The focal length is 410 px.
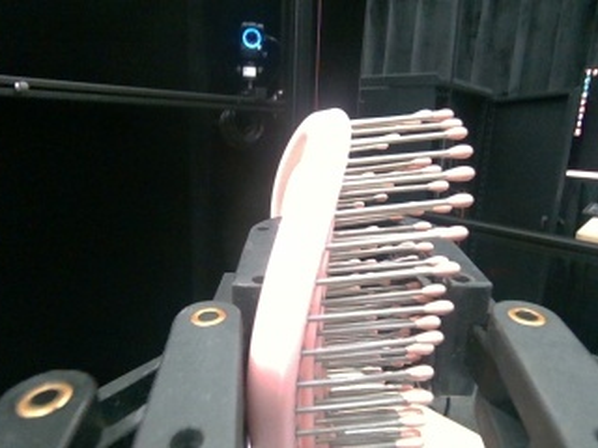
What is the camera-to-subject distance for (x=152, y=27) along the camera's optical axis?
1.051 m

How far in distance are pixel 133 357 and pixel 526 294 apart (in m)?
1.384

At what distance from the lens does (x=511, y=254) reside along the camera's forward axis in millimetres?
1600

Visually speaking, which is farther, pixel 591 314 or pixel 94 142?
pixel 591 314

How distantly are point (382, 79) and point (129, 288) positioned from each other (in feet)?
3.537

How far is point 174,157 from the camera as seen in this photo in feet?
3.885

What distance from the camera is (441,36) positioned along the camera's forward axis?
6.390ft

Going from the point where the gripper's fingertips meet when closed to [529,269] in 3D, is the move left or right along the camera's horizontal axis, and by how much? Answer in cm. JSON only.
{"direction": "right", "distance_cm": 84.4}

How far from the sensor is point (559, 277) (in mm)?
1507

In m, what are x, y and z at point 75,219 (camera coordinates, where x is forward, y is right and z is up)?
(1.024, -0.558, 0.012)

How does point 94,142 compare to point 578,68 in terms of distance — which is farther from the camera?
point 578,68

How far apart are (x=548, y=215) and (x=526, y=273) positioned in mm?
268

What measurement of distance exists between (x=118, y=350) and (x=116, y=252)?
0.975ft

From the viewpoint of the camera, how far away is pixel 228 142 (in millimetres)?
1308

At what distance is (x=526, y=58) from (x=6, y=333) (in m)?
2.113

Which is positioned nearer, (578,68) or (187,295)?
(187,295)

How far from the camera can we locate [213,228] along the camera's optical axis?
1338 millimetres

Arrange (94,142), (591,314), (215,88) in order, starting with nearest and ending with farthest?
(94,142) → (215,88) → (591,314)

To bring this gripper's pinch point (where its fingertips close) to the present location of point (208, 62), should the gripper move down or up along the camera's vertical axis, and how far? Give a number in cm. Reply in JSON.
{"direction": "up", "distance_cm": 47.6}

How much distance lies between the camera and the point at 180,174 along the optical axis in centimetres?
121.0

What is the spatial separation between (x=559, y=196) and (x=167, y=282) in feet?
4.222

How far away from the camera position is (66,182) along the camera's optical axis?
0.988 meters

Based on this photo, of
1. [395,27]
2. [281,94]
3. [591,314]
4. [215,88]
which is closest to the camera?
[215,88]

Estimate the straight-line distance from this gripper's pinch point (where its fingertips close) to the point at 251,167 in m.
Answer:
1.309

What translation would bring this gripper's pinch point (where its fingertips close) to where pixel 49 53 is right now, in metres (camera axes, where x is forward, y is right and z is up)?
(0.793, -0.563, 0.386)

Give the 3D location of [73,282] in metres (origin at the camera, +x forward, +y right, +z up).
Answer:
(1.055, -0.580, -0.152)

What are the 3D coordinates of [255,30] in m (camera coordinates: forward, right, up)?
(1.225, -0.132, 0.584)
